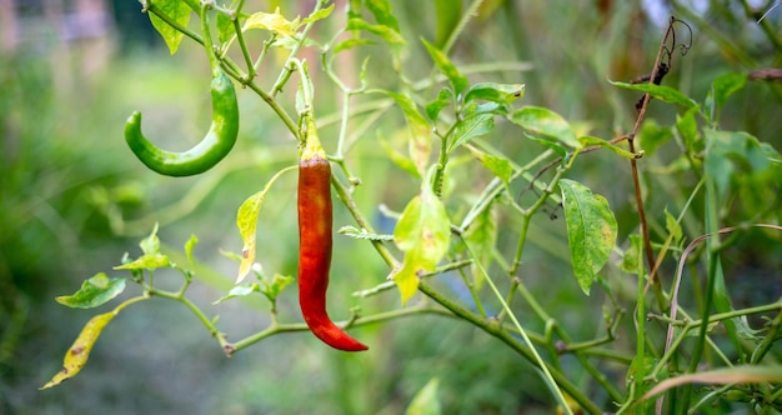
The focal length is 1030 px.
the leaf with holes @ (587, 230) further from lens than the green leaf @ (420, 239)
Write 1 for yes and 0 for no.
1

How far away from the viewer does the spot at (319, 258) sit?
50.9 cm.

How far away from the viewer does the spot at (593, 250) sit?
50.3 cm.

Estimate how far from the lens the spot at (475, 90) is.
49.9 cm.

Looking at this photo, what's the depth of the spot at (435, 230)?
42.9 cm.

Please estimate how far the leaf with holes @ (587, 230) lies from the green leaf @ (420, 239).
11.2 cm.

